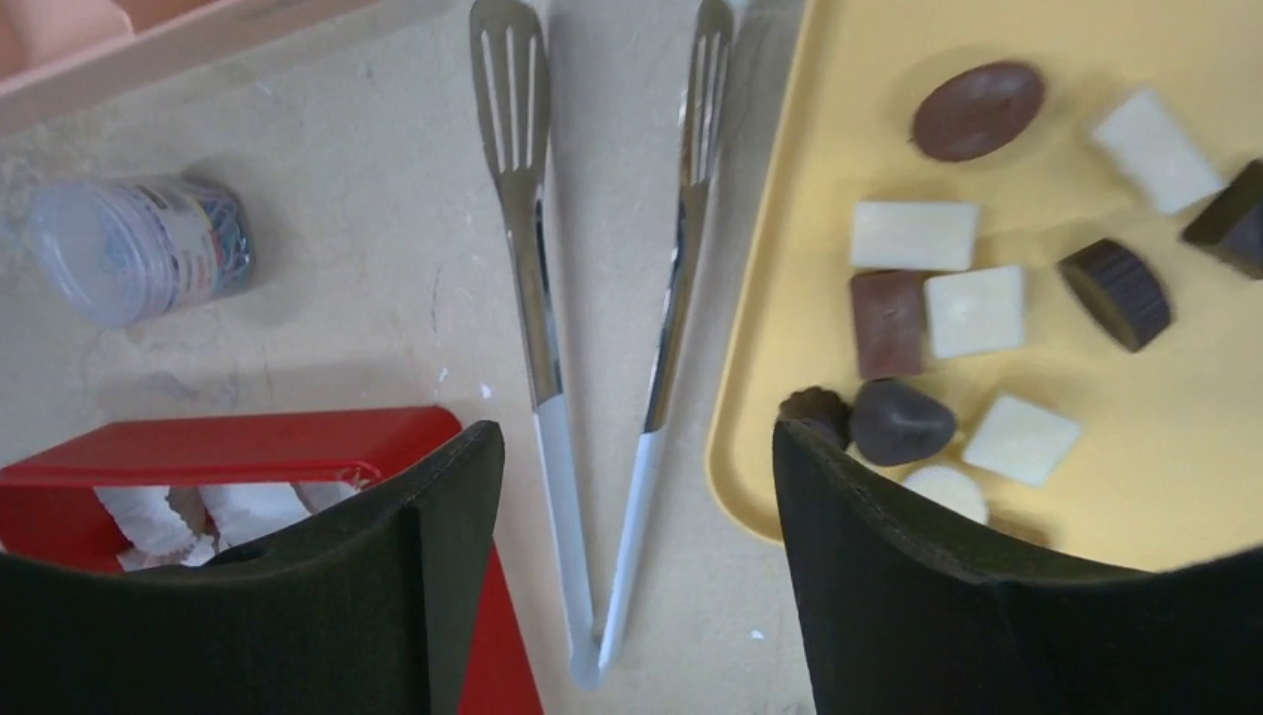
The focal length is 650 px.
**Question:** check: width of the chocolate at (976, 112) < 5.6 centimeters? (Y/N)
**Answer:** Y

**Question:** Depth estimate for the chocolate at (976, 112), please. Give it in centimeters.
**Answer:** 18.3 centimeters

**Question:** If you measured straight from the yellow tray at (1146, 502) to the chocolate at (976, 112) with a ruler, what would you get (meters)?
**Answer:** 0.150 meters

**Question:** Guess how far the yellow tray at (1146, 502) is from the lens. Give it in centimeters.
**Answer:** 22.3 centimeters

